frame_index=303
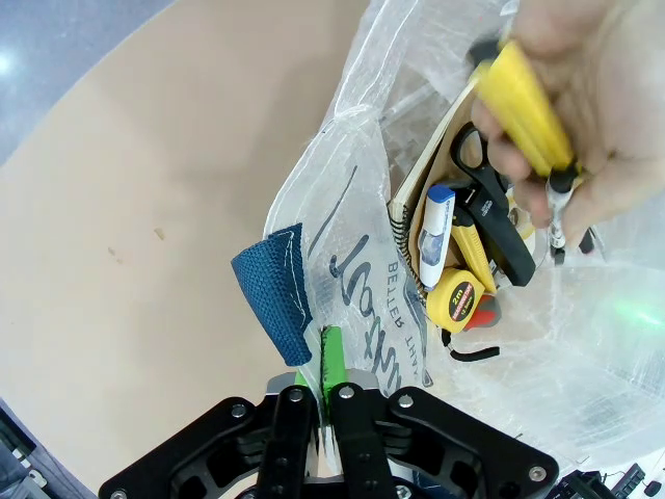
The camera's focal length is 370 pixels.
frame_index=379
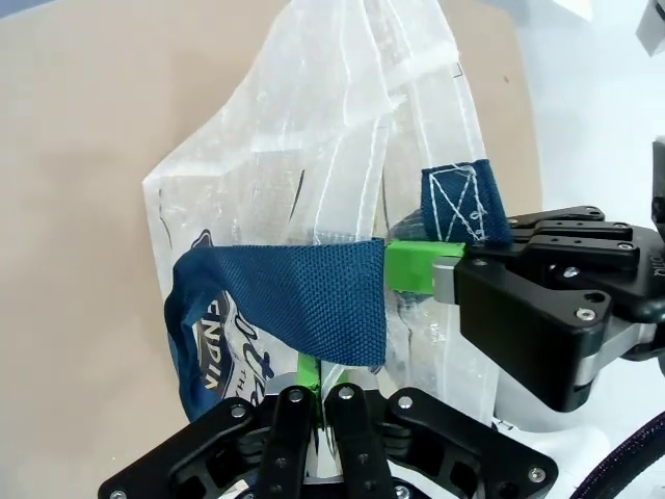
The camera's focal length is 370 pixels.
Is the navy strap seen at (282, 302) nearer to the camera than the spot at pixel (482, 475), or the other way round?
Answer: The spot at pixel (482, 475)
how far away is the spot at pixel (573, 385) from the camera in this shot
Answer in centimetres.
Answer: 8.8 centimetres
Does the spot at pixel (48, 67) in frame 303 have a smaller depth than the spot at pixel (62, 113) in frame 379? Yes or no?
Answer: No
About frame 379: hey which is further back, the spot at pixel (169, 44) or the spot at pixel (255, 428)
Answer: The spot at pixel (169, 44)
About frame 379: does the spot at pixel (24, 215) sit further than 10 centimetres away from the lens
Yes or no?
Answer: Yes
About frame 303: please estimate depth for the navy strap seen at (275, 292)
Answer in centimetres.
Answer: 12.5 centimetres
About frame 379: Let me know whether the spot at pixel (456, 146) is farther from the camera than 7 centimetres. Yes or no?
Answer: Yes
